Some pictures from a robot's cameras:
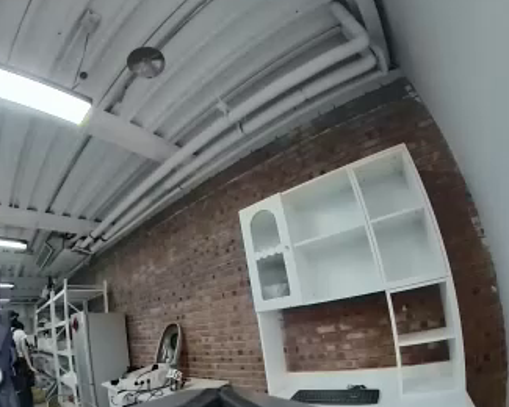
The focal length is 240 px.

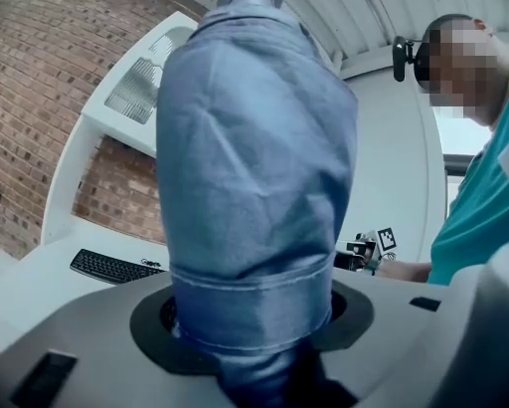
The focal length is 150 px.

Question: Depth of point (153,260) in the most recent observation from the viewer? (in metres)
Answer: Point (153,260) in the most recent observation sits about 0.65 metres away.

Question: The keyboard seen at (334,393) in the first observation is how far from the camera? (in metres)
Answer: The keyboard seen at (334,393) in the first observation sits about 0.92 metres away.

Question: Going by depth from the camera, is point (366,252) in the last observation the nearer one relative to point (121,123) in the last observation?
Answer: yes

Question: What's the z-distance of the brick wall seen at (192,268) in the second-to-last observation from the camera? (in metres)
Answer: Looks like 2.10 metres.

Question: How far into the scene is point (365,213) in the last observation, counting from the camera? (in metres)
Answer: Maybe 0.83 metres.

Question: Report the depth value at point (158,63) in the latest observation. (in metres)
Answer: 0.38 metres from the camera.

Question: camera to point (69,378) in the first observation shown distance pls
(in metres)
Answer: The depth is 1.95 metres.

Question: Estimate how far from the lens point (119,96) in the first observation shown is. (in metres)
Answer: Point (119,96) in the first observation shown sits about 1.69 metres away.

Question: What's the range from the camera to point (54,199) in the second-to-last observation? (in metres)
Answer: Looks like 2.48 metres.

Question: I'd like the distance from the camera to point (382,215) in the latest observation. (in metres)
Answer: Around 0.76 metres.

